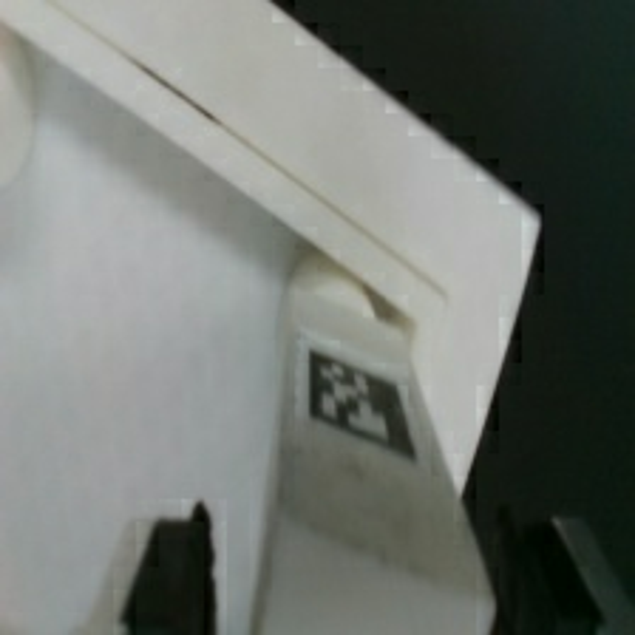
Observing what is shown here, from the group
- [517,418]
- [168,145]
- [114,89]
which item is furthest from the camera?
[517,418]

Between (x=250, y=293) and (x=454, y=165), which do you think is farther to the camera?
(x=250, y=293)

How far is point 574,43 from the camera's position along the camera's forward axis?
0.484ft

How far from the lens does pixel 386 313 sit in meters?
0.13

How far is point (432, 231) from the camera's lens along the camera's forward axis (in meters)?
0.13

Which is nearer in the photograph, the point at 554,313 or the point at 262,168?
the point at 262,168

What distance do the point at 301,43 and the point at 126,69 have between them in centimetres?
4.5

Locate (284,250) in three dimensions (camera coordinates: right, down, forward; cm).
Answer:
(-1.2, -1.2, 15.0)

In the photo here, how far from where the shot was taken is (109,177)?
0.14m

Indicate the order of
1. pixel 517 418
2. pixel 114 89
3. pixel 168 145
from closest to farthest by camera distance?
1. pixel 114 89
2. pixel 168 145
3. pixel 517 418

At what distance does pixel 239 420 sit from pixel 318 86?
0.07 meters

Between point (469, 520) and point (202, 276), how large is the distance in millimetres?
111

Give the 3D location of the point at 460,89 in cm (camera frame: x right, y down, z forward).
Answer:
(4.5, -4.1, 14.7)

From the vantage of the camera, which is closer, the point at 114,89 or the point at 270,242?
the point at 114,89

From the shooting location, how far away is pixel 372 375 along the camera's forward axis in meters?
0.09

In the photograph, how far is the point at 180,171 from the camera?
144 mm

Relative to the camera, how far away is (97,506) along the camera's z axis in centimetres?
15.9

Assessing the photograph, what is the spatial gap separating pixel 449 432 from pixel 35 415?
136 millimetres

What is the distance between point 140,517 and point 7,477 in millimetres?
45

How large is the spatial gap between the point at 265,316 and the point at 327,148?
4.6cm

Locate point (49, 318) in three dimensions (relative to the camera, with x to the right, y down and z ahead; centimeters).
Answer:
(-9.0, 0.1, 14.8)

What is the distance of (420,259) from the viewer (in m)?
0.13

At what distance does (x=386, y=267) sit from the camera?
0.414 feet
